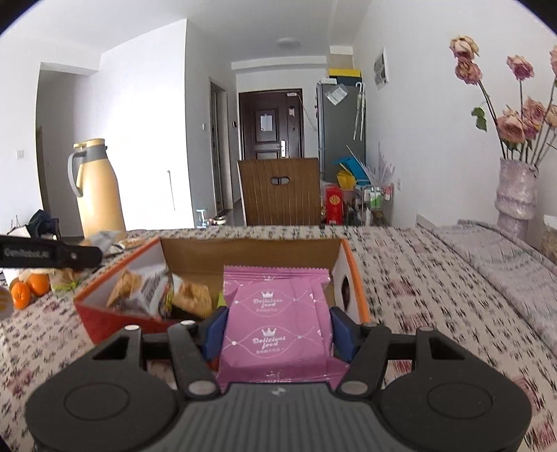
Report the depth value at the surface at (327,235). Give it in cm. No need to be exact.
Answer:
63
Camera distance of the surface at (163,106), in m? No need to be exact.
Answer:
2.37
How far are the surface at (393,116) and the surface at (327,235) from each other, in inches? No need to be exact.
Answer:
67
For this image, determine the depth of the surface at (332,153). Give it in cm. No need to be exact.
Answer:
288
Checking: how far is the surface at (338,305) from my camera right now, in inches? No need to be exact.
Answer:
13
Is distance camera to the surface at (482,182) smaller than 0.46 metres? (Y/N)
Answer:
N
